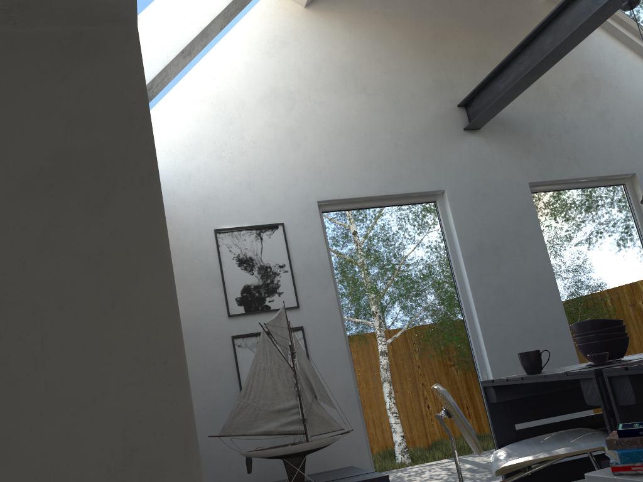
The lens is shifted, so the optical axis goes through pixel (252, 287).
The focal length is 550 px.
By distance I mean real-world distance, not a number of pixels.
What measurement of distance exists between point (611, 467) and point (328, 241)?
93.5 inches

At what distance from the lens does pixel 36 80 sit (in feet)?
5.52

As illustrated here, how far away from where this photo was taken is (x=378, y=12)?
13.8 ft

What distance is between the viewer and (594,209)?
14.0ft

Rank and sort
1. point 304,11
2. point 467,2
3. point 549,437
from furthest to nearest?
point 467,2 > point 304,11 > point 549,437

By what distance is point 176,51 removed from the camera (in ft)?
8.82

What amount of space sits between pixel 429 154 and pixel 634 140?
5.96 feet

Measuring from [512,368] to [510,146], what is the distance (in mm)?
1681

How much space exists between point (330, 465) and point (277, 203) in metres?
1.72

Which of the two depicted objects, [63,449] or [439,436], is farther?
[439,436]

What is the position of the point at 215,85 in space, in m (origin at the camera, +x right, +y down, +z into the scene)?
(-0.25, -1.40, 3.81)

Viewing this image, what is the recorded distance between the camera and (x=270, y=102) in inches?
152

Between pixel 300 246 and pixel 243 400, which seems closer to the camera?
pixel 243 400

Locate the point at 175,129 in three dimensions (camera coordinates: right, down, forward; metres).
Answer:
(-0.51, -1.06, 3.68)

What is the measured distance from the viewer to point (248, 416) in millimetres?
2900

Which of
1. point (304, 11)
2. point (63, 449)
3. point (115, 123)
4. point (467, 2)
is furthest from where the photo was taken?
point (467, 2)

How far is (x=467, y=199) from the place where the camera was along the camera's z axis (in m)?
3.98

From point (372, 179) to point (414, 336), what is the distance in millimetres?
1132

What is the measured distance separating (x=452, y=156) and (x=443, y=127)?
23 cm

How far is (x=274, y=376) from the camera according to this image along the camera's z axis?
2.98 meters

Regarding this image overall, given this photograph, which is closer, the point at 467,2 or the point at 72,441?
the point at 72,441

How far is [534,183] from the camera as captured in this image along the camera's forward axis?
4.15 m

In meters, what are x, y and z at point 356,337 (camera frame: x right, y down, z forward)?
(0.69, 0.34, 3.69)
